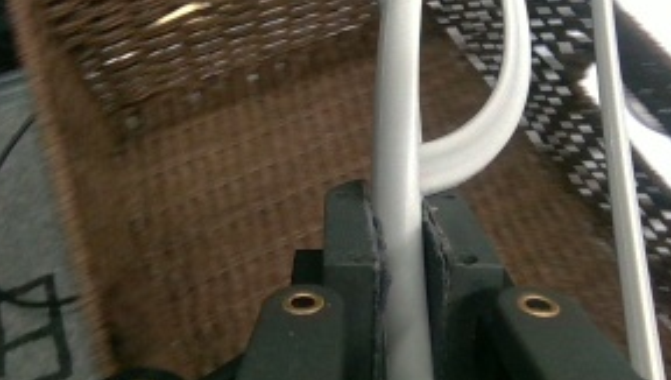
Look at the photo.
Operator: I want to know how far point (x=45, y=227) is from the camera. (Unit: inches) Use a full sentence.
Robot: In camera coordinates, point (x=45, y=227) has a depth of 44.3 in.
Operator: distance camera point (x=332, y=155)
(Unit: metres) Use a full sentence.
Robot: Point (x=332, y=155) appears at a camera distance of 0.324 m.
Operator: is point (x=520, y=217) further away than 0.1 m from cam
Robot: yes
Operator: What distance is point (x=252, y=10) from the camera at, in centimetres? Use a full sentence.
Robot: Point (x=252, y=10) sits 31.8 cm from the camera.
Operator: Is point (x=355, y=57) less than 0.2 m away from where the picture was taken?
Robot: no
